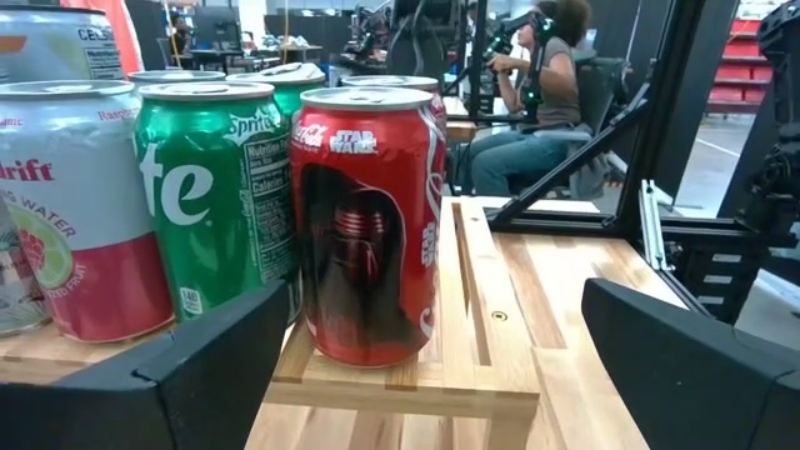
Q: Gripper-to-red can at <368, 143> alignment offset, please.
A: Left by 22 mm, then up by 35 mm.
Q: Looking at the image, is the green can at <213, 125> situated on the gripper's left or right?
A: Left.
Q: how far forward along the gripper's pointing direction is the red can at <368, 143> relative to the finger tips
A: 47 mm.
